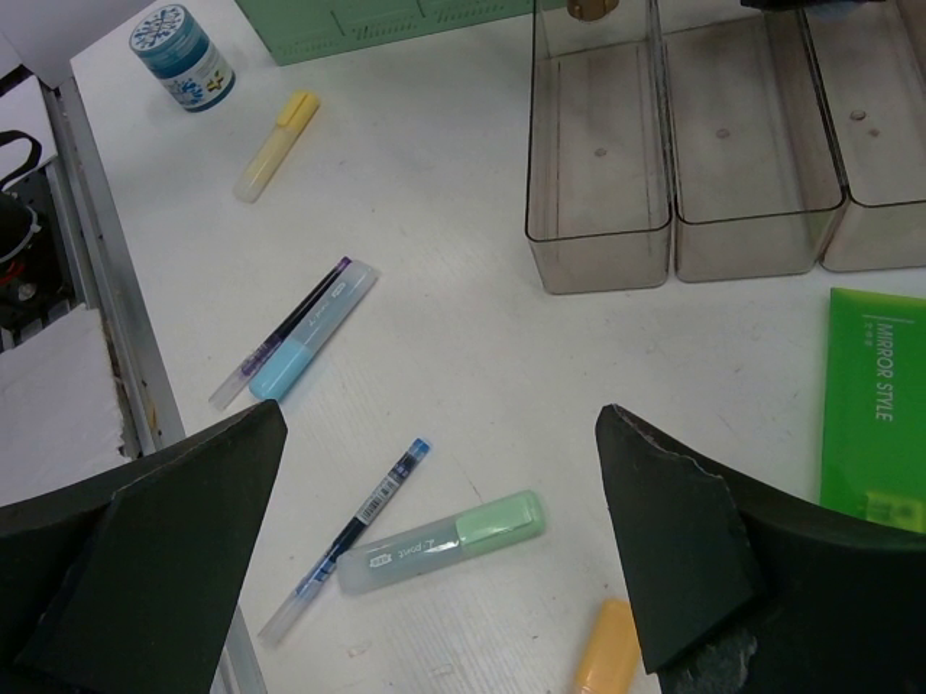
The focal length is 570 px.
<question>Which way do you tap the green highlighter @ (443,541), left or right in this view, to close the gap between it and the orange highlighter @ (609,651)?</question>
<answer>right</answer>
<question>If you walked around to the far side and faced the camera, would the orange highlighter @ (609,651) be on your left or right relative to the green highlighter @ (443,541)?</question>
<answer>left</answer>
